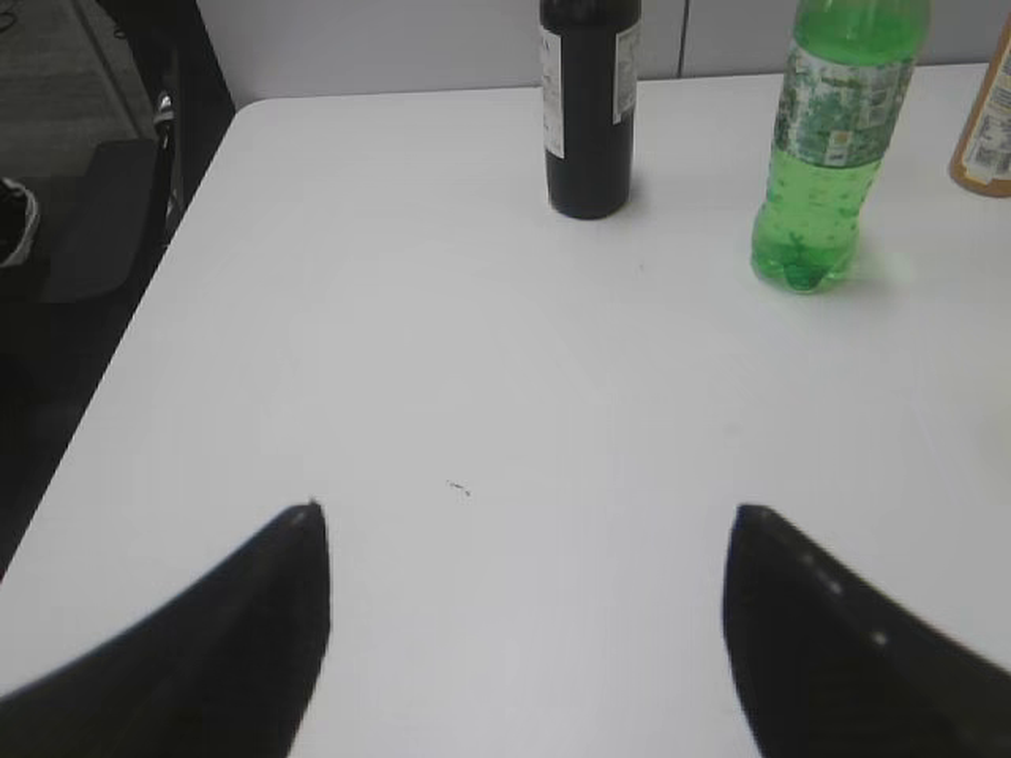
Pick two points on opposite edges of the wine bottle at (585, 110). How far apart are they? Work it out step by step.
Physical span ≈ 5.5 cm
Opposite edges: (544, 110), (634, 110)
Span in pixels = 634 − 544 = 90 px
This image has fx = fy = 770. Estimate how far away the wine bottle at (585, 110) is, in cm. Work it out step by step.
Distance = focal length × physical span / span in pixels = 770 × 5.5 / 90 = 47.1 cm
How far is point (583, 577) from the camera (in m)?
0.34
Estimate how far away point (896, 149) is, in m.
0.56
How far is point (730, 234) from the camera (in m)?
0.50
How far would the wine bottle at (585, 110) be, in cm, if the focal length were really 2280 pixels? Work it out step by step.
Distance = focal length × physical span / span in pixels = 2280 × 5.5 / 90 = 139.3 cm
